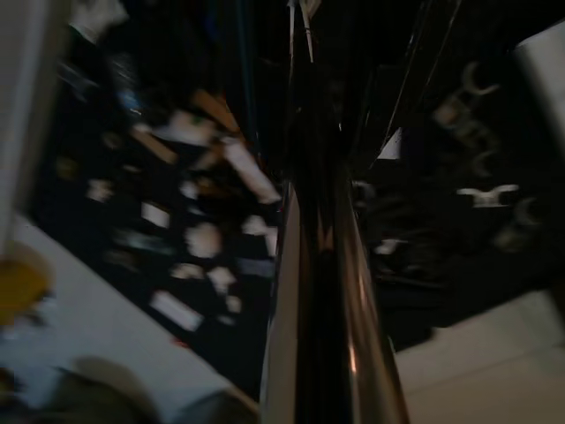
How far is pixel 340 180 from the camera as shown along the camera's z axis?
0.08 metres

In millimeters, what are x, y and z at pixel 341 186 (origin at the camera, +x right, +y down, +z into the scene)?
(13, -5, 78)

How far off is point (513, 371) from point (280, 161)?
1178mm

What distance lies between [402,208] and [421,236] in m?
0.09

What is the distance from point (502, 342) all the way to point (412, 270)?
0.32 metres

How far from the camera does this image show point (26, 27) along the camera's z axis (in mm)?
855

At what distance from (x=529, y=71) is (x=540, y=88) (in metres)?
0.04

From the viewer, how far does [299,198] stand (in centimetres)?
7.9

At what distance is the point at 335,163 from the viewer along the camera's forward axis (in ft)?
0.26

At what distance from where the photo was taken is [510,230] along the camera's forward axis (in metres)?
0.79

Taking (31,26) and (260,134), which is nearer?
(260,134)

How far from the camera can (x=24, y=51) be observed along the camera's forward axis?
89.2 centimetres

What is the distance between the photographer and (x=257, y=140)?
0.09 metres

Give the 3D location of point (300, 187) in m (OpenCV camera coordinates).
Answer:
(0.004, -0.005, 0.079)

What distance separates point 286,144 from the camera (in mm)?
85

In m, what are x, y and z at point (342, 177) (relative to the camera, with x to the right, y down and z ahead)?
(0.013, -0.007, 0.079)

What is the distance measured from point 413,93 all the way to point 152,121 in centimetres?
92.4

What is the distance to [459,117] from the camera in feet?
2.35
